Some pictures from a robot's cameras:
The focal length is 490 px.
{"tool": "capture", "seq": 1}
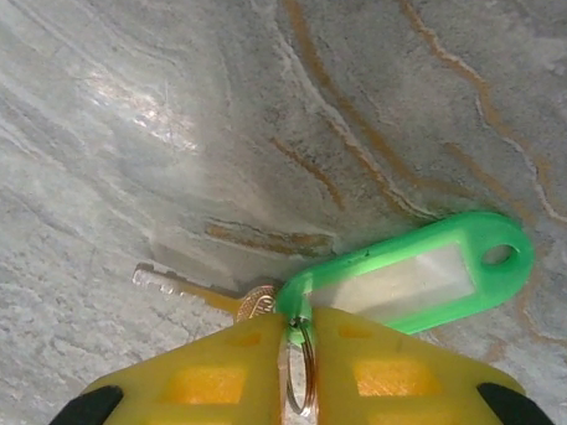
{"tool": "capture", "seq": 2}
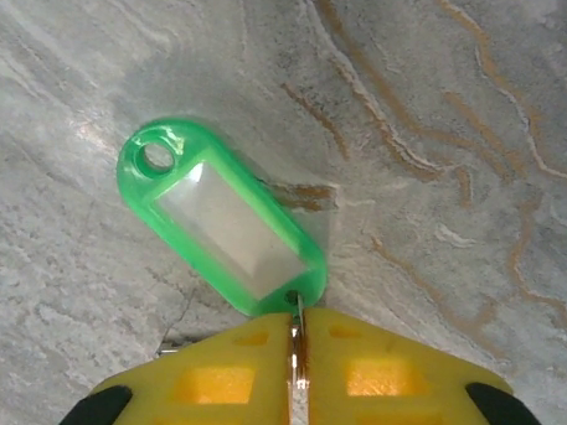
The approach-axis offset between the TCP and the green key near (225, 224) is 1 cm.
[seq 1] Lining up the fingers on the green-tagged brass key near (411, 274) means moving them 2 cm right and 1 cm up.
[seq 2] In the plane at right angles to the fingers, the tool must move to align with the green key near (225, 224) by 1 cm left and 2 cm up.
